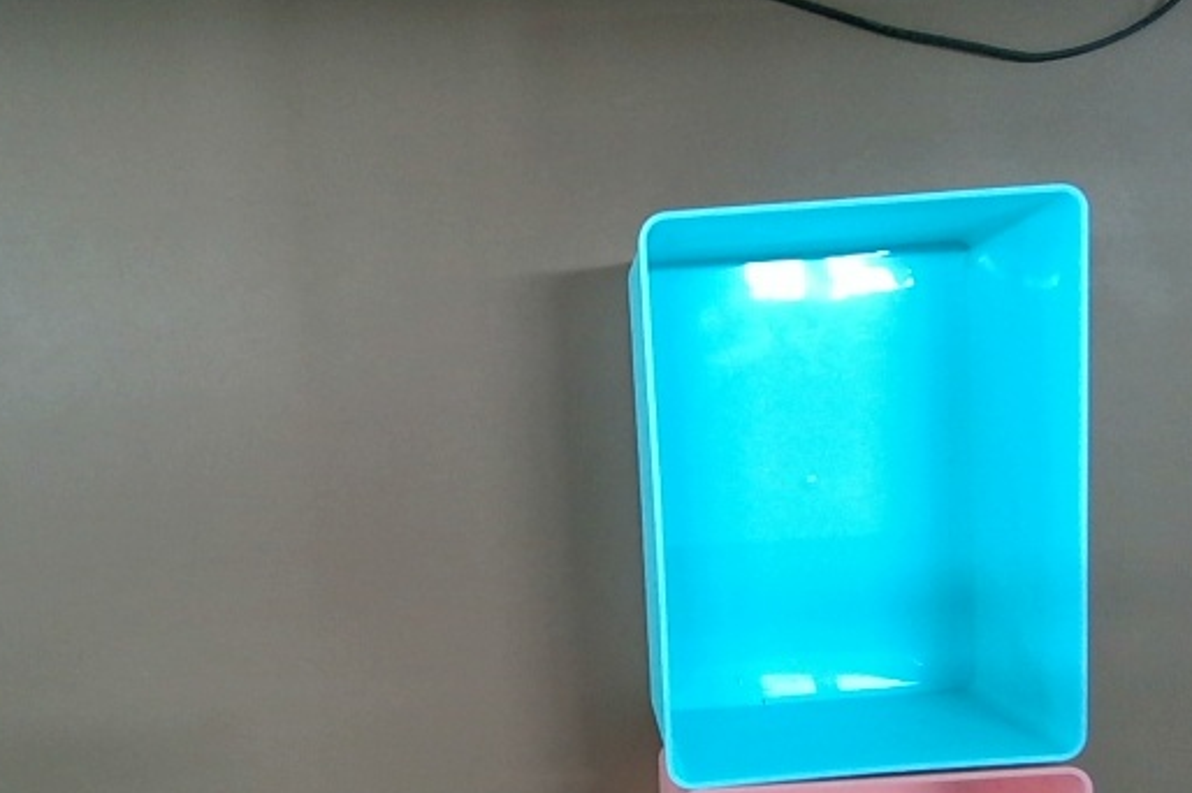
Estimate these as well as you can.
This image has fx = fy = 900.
- With pixel columns counted from the left edge, is the centre column minus the blue bin seen at 863,365's column negative or positive?
= negative
- The blue bin seen at 863,365 would end up on which side, right or left, if the picture were turned through 360°?
= right
